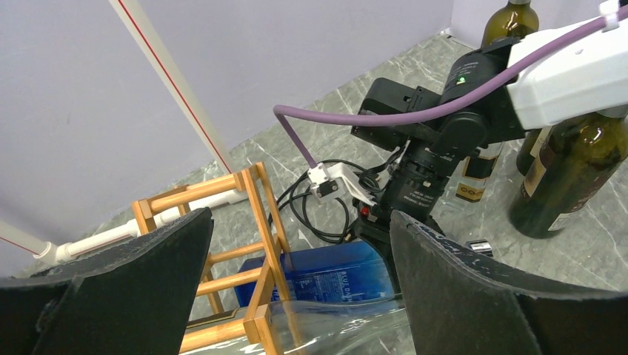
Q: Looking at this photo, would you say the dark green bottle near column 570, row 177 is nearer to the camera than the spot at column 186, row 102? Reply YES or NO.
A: YES
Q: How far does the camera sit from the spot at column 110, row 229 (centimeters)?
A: 64.2 centimeters
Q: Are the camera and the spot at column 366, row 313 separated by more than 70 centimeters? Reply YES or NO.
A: NO
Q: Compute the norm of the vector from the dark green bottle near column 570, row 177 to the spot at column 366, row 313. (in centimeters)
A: 27.9 centimeters
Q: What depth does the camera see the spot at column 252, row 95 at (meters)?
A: 0.668 meters
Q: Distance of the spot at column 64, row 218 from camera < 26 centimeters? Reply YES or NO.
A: NO
